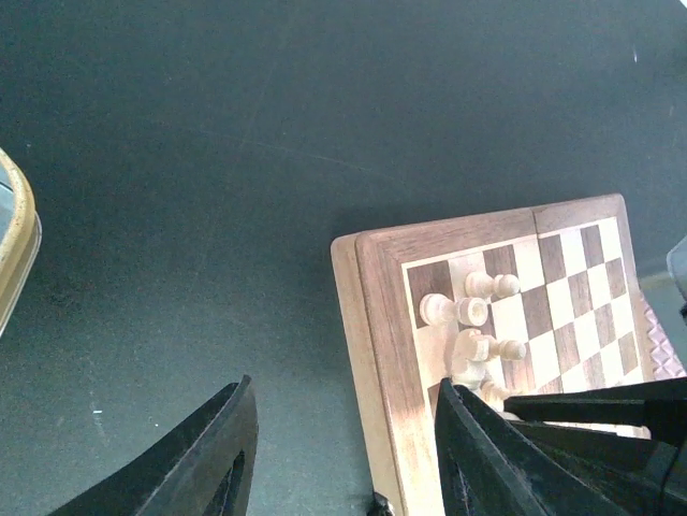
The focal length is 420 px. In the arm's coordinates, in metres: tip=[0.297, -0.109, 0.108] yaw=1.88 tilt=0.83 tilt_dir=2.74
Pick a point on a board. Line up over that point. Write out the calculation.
Board: pixel (575, 312)
Spot straight below the gripper: (211, 367)
Gap right in the picture ≈ 0.246 m
Gap up in the picture ≈ 0.027 m
Picture right, in the arm's axes = (cos(yaw), sin(yaw)) = (cos(1.88), sin(1.88)) = (-0.304, 0.953)
Picture up, in the arm's axes = (-sin(yaw), cos(yaw)) = (-0.953, -0.304)
Move = gap right × picture right + gap up × picture up = 0.246 × (-0.304, 0.953) + 0.027 × (-0.953, -0.304) = (-0.101, 0.226) m
Target = tip + move = (0.297, -0.109) + (-0.101, 0.226) = (0.196, 0.117) m
Length of the move = √((-0.101)² + 0.226²) = 0.248 m
Lined up before the move (within 0.02 m)? 0.248 ≥ 0.02, so no
